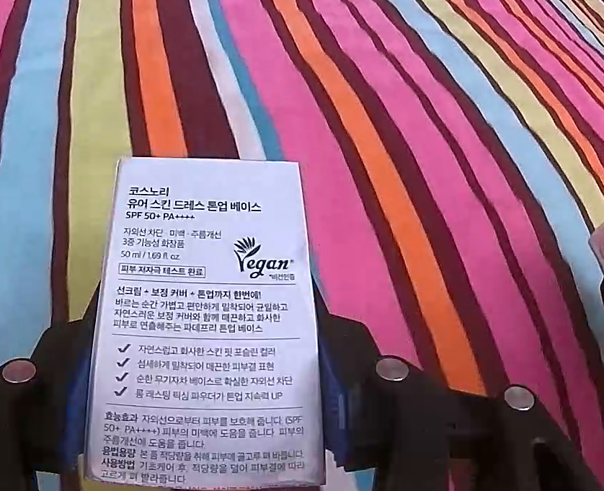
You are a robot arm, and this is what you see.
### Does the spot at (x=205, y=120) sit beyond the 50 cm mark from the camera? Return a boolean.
false

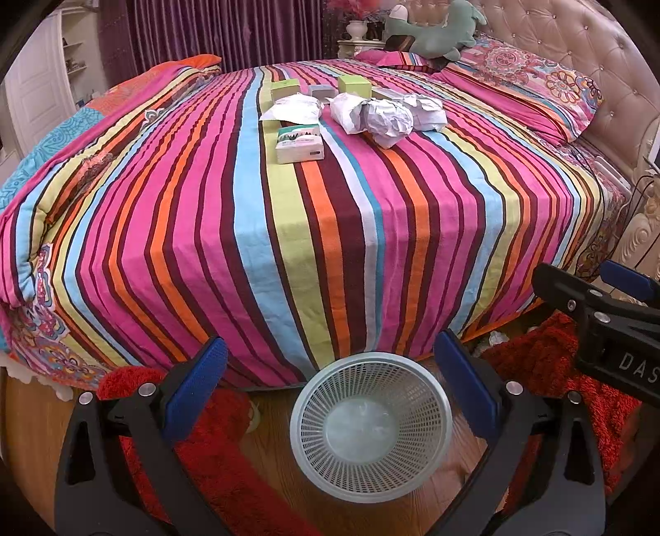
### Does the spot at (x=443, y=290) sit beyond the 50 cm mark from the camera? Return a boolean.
false

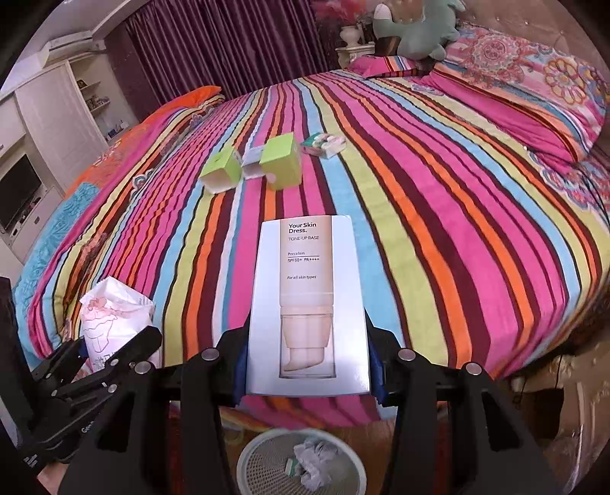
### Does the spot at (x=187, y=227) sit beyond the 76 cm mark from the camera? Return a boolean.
false

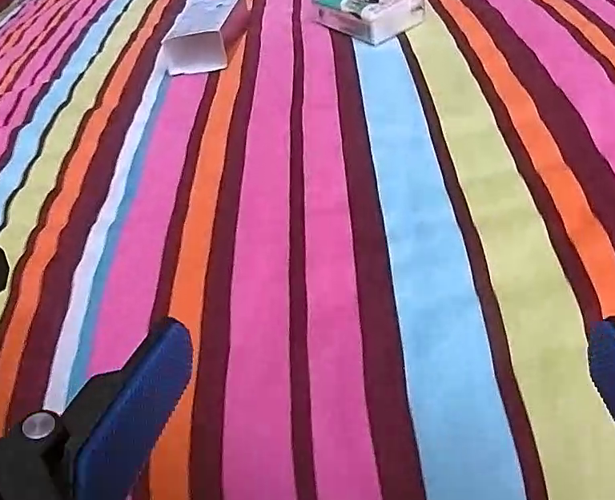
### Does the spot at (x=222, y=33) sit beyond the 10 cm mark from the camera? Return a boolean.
true

